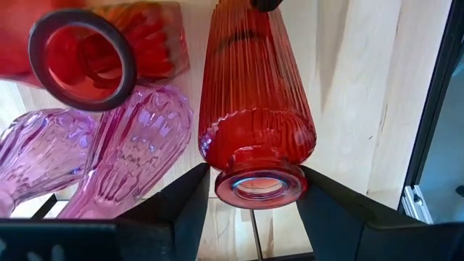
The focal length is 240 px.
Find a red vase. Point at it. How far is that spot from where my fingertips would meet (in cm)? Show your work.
Where the fingertips would meet: at (255, 173), depth ≈ 11.0 cm
Red vase: at (257, 133), depth ≈ 8.5 cm
Forward = object depth − fingertip depth = 8.5 − 11.0 = -2.5 cm
Right of the fingertips ≈ -0.2 cm
Down from the fingertips ≈ -1.9 cm
Distance = √(forward² + right² + down²) = √((-2.5)² + (-0.2)² + (-1.9)²) = 3.1 cm
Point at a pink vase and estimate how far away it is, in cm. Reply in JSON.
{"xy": [148, 135], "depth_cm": 16.4}
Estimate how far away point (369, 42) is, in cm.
24.2
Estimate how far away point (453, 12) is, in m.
0.235
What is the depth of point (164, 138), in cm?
17.2
